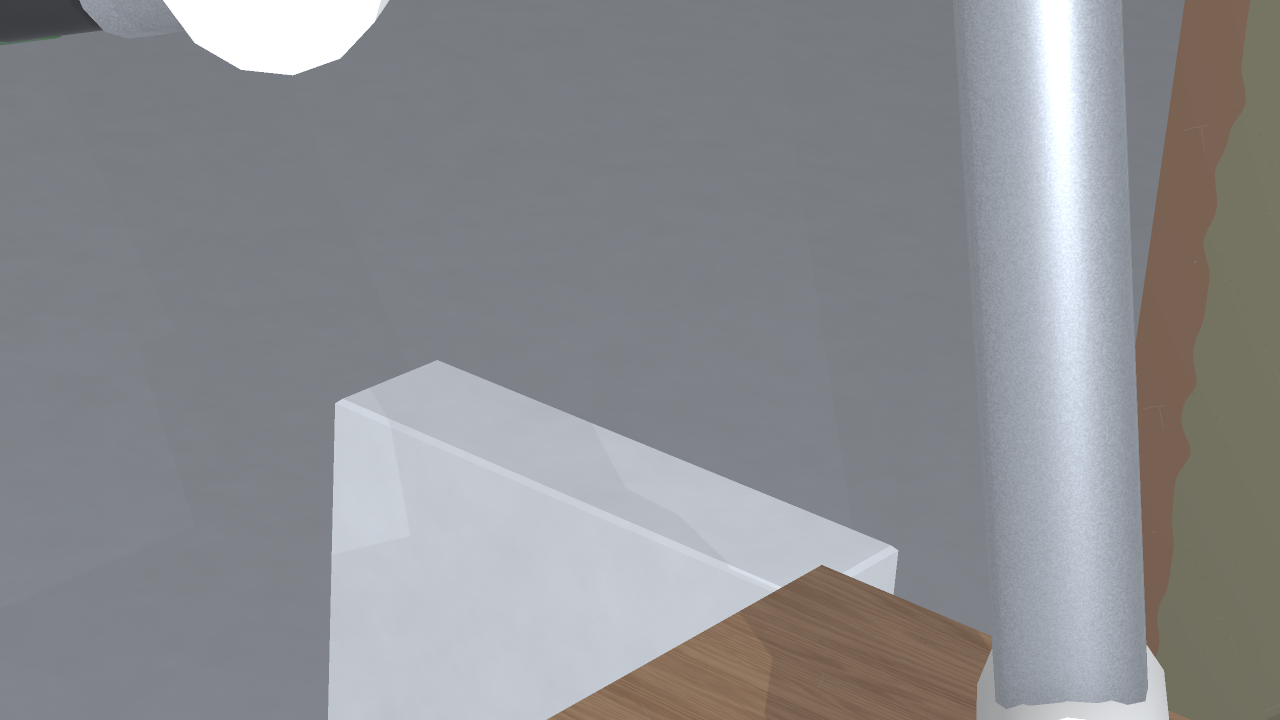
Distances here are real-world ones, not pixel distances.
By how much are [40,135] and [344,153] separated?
1.384 ft

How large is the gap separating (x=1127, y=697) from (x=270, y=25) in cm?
39.6

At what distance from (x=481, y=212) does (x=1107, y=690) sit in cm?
289.0

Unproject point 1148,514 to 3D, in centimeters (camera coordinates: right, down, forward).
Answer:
(29.2, 8.9, 167.2)

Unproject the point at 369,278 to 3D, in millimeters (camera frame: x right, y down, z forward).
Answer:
(-339, -102, 3652)

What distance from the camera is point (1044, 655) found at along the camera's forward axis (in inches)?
40.64

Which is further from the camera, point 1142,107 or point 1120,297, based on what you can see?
point 1142,107

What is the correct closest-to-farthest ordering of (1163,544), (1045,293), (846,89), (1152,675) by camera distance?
(1045,293) < (1152,675) < (1163,544) < (846,89)

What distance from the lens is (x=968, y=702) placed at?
130.5 centimetres

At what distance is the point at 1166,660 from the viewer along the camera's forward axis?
169.3 cm

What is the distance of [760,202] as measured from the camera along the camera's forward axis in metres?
3.985

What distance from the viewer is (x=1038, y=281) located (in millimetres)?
975

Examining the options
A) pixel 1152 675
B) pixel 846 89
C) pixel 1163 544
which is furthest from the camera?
pixel 846 89

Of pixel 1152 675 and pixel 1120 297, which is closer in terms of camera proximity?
pixel 1120 297

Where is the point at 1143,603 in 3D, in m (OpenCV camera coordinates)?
(0.181, 0.087, 1.046)

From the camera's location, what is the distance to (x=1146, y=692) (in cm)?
105.8

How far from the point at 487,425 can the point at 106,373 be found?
127.0cm

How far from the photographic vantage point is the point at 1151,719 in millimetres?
1045

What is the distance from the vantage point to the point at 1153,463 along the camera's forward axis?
166.0 centimetres

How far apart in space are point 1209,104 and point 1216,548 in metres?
0.257

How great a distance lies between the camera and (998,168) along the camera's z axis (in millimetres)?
965

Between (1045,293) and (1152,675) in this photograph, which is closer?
(1045,293)

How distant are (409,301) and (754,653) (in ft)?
7.525
